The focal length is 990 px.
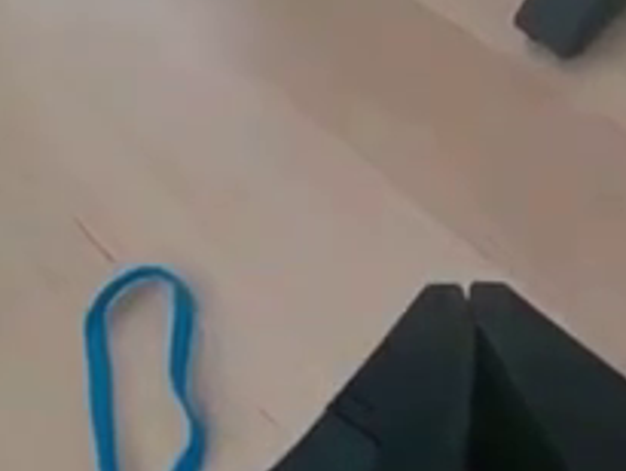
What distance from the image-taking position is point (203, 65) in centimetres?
33.1

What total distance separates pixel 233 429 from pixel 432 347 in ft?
0.62

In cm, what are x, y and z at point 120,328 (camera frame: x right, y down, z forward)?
(-5.7, 2.7, 30.2)

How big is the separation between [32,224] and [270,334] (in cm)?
10.7

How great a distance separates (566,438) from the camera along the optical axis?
0.235ft

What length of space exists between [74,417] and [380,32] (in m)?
0.14

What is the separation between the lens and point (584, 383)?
79 millimetres

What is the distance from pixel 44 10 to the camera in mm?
385

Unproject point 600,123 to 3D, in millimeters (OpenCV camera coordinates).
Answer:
(75, -29, 253)

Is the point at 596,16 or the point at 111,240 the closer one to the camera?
the point at 596,16

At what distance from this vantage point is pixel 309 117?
0.30m

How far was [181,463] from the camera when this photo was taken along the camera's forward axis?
0.27 meters

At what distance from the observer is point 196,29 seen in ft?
1.11

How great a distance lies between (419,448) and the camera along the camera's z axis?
6.9 centimetres

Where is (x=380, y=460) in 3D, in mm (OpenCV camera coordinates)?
(5, 15, 67)

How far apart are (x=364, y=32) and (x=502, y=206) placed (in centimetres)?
8.0

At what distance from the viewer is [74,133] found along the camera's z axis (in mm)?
347

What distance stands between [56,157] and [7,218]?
0.03 m

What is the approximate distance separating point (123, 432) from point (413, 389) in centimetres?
22.0
